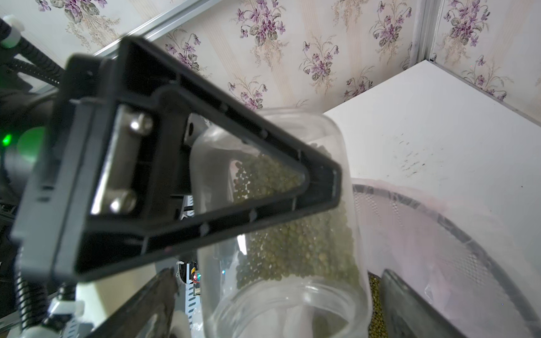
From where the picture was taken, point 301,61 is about 597mm away.
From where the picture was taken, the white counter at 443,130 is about 494mm away.
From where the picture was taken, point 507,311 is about 138mm away.
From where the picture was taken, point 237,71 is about 572mm away.
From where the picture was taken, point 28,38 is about 432mm away.
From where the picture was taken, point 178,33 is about 480mm away.
